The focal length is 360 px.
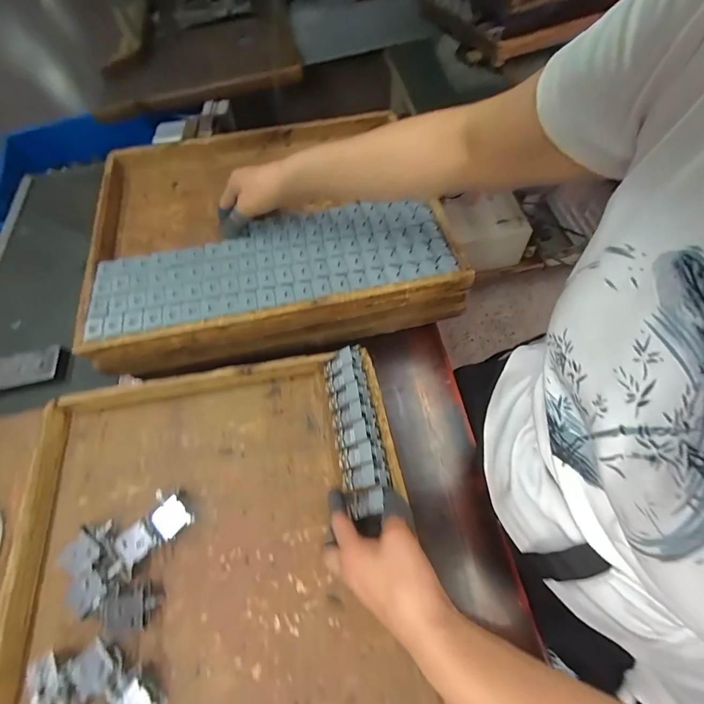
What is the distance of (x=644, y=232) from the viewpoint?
0.20m

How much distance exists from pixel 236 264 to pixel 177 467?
0.858 ft

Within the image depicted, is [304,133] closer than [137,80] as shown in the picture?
Yes

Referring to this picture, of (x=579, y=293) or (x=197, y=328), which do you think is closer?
(x=579, y=293)

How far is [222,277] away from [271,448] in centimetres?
22.6

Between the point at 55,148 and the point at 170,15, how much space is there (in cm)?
44.3

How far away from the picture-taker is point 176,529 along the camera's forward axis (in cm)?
37.3

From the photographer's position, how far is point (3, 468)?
437 mm

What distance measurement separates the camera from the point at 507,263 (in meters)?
1.24

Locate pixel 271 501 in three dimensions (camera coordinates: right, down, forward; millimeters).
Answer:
(-92, 170, 409)

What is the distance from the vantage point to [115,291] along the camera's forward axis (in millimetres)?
454

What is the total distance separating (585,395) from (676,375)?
2.03 inches

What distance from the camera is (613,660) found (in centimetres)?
29.5

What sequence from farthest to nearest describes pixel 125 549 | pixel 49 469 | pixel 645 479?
pixel 49 469, pixel 125 549, pixel 645 479

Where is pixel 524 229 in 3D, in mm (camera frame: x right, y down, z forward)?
(548, -388, 1141)

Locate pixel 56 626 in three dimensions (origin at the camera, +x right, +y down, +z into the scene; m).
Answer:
(-0.286, 0.266, 0.348)

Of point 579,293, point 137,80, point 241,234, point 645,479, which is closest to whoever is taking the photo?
point 645,479

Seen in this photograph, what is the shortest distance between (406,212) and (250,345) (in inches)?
11.49

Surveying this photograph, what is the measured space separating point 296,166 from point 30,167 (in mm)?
995

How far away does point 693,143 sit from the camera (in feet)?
0.60

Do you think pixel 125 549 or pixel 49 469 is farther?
pixel 49 469

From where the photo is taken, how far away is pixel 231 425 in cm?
45.1

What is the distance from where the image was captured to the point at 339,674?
0.34 meters
